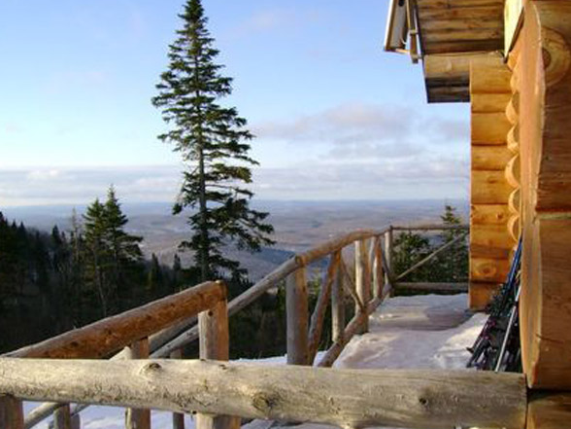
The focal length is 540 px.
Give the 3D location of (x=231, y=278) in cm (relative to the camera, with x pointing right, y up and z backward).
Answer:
(-199, -237, -1989)

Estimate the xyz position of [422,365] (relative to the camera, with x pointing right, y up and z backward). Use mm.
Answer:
(1203, -1319, -4719)

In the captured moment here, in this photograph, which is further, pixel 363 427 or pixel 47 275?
pixel 47 275

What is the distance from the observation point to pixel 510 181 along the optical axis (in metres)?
4.68

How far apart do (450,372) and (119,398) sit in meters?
0.92

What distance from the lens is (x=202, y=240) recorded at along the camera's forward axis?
755 inches

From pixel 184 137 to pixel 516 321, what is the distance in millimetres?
17279

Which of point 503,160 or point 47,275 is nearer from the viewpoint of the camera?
point 503,160

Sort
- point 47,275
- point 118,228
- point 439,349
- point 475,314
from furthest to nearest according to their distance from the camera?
point 47,275, point 118,228, point 475,314, point 439,349

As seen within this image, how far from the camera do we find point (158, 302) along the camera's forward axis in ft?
7.36

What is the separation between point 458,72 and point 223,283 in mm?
3973

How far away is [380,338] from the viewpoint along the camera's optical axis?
5.67 meters

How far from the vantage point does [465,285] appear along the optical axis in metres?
8.29

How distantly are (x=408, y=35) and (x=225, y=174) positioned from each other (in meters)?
14.3

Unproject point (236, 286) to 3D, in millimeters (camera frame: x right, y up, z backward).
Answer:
(-2283, -3344, -25042)

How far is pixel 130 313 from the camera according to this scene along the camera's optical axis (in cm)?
210

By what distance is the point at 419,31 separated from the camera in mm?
4455

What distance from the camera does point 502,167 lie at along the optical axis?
5427mm

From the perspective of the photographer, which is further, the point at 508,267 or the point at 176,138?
the point at 176,138

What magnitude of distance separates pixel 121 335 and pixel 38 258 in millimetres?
36296

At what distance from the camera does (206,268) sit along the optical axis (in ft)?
63.6

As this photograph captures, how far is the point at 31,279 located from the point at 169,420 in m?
30.3

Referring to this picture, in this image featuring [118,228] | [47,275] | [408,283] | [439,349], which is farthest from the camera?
[47,275]
